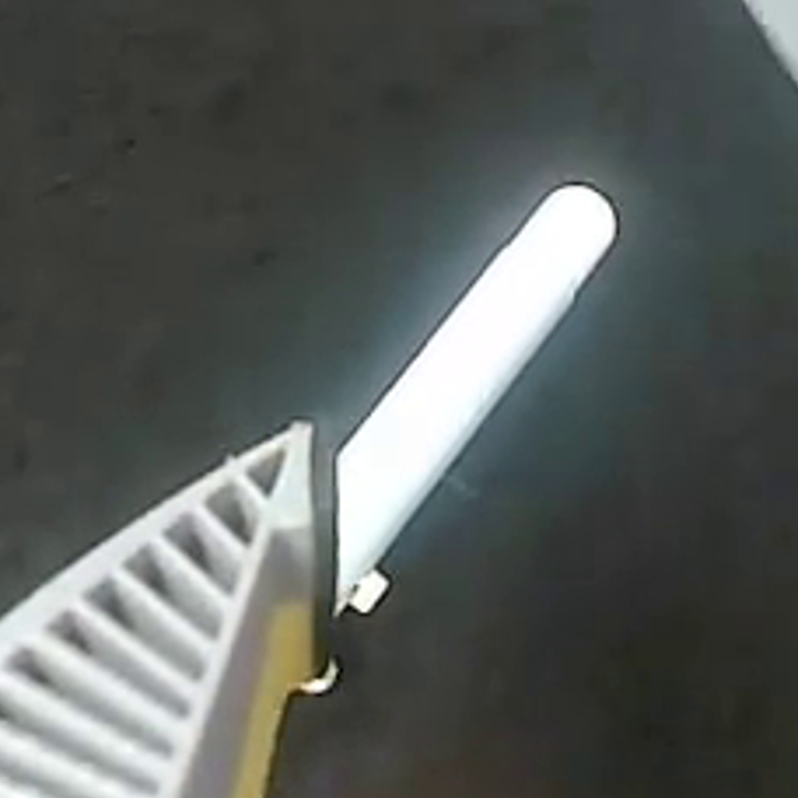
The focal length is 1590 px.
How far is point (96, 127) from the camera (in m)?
0.260
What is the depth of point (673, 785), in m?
0.191
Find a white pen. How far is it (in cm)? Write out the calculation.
Pixel: (463, 365)
Edge pixels: (411, 361), (489, 414)
Size in pixels = √((489 − 411)² + (414 − 361)²) = 94 px
Physical size ≈ 1.4 cm
Distance from the camera = focal length × physical size / size in pixels = 1590 × 1.4 / 94 = 23.7 cm
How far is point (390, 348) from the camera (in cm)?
23.0
